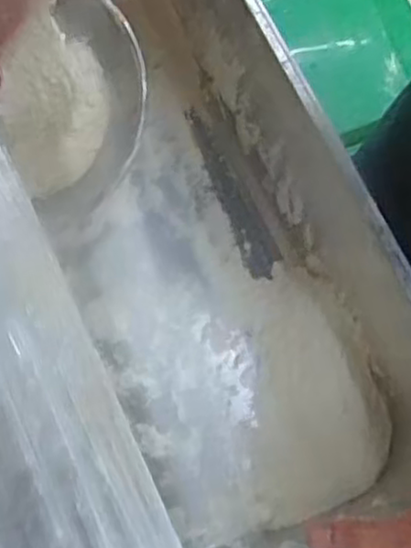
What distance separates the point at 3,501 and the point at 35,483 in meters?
0.020

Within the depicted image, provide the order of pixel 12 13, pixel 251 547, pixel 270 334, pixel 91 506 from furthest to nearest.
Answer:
pixel 270 334, pixel 251 547, pixel 12 13, pixel 91 506

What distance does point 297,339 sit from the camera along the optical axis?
1.960 ft

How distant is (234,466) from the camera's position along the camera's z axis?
570 millimetres

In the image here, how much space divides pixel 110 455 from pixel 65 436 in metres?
0.028

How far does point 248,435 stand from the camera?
577mm

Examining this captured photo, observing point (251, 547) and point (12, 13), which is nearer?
point (12, 13)

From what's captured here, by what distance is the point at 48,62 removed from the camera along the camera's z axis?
20.05 inches

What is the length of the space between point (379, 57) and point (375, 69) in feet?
0.068

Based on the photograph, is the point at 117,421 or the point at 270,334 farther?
the point at 270,334

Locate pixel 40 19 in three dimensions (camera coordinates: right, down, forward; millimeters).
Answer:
(-117, -181, 489)

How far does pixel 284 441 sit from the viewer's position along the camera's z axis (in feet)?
1.889

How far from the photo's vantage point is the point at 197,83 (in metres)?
0.649

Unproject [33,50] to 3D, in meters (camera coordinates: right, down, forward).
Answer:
(-0.124, -0.161, 0.498)

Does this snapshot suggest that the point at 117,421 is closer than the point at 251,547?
Yes

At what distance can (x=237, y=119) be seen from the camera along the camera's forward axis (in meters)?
0.600

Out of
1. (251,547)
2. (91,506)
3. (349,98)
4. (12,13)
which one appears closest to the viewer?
(91,506)

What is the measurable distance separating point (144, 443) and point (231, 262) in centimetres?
16.4

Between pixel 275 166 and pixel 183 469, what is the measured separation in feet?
0.817

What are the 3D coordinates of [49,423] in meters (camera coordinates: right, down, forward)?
(-0.092, 0.088, 0.425)

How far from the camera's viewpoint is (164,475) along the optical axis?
1.855 feet

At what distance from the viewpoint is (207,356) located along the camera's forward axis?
591mm

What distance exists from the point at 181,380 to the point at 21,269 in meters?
0.196
